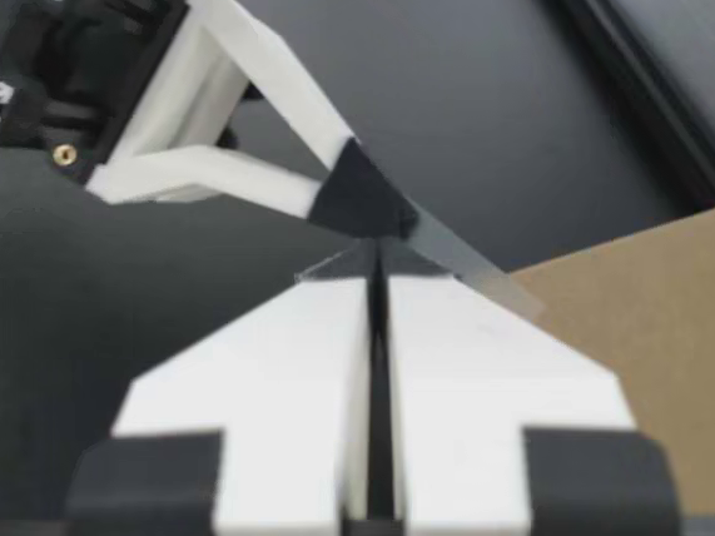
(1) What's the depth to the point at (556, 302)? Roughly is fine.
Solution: Around 26 cm.
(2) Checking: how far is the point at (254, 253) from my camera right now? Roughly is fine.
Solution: Around 39 cm.
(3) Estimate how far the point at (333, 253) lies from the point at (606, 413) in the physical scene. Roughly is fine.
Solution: Around 33 cm.
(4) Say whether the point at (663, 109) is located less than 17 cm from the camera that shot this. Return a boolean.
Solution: False
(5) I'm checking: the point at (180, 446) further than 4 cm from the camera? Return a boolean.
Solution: True
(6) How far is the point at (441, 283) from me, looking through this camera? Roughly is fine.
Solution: Around 10 cm.
